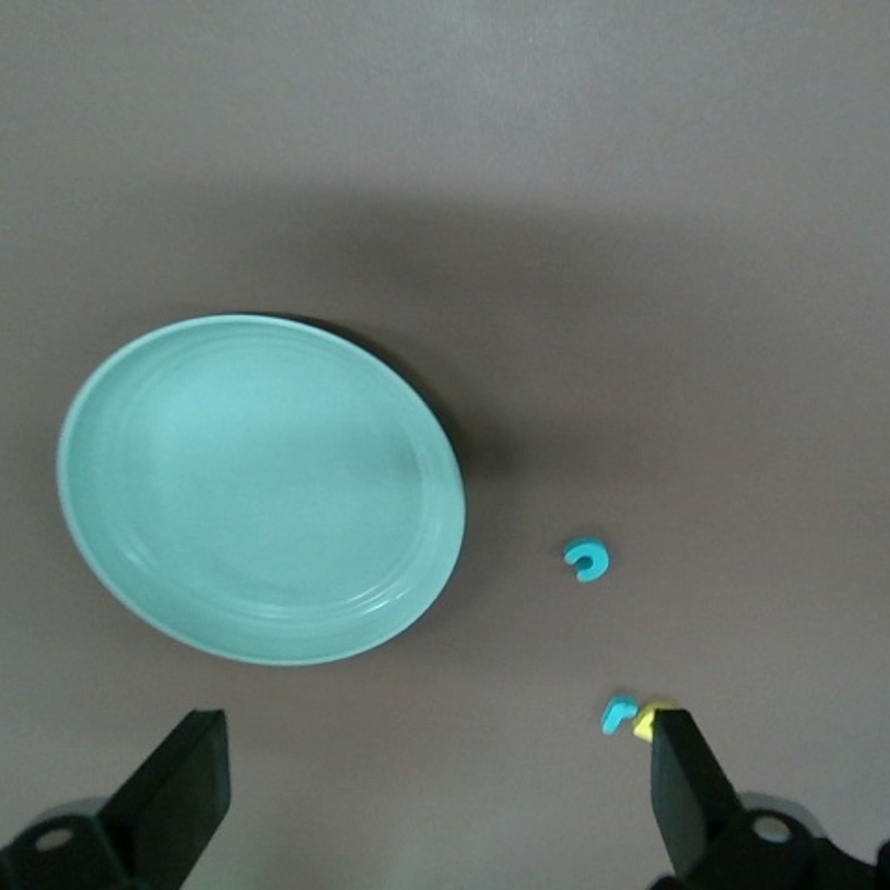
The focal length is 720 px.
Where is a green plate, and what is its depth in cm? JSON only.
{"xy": [260, 486], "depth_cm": 37.6}
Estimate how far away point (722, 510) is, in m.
0.392
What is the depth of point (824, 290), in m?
0.341
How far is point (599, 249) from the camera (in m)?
0.332
